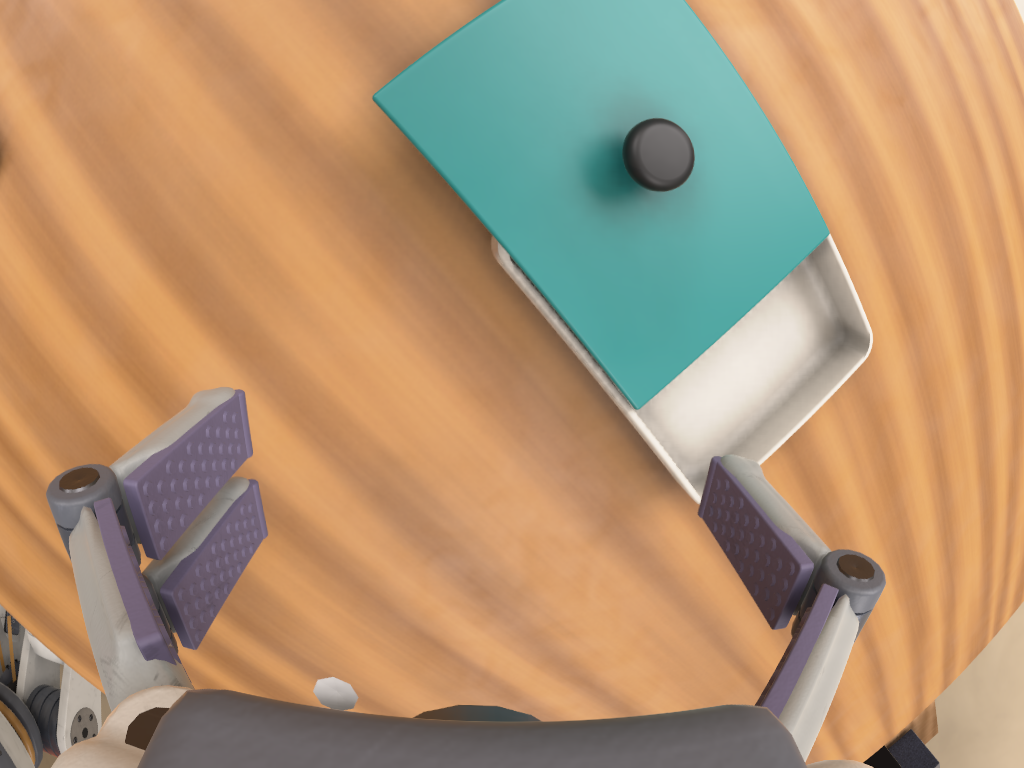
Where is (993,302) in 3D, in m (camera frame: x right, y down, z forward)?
(0.310, -0.053, 0.231)

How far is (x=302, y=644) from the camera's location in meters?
0.222

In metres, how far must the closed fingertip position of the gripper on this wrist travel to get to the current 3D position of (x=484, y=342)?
0.072

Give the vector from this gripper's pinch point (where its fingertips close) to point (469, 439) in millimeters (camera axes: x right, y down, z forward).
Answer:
(-8, -3, 71)

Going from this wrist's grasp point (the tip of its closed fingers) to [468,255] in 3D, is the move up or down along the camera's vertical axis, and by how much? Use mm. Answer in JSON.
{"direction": "up", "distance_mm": 70}

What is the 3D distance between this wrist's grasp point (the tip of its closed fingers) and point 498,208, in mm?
79

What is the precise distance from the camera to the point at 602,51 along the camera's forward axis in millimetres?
137

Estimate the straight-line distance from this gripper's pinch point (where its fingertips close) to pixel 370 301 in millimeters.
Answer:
84

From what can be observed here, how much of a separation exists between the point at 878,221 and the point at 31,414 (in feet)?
1.342

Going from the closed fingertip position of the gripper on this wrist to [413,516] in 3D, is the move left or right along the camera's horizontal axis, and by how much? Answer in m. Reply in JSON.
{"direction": "left", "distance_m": 0.033}

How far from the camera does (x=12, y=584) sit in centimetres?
18.7

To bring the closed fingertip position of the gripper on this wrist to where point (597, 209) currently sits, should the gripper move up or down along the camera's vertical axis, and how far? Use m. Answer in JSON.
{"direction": "up", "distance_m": 0.078}

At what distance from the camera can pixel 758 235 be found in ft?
0.536

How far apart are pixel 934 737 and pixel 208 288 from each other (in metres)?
2.341

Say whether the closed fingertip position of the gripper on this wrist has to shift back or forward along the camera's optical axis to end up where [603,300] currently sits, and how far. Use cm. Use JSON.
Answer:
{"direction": "forward", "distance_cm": 3.2}

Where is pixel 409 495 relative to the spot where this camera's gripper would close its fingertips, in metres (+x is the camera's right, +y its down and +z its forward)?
(-0.033, 0.021, 0.075)

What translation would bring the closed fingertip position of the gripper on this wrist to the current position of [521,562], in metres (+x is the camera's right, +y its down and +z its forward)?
(0.012, 0.055, 0.094)

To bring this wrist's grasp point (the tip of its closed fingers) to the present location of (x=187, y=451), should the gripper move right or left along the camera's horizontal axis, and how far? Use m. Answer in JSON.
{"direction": "left", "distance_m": 0.059}

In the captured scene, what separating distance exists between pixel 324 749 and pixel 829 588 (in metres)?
0.094

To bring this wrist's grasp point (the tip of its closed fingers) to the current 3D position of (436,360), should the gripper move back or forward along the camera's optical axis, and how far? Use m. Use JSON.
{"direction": "forward", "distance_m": 0.060}
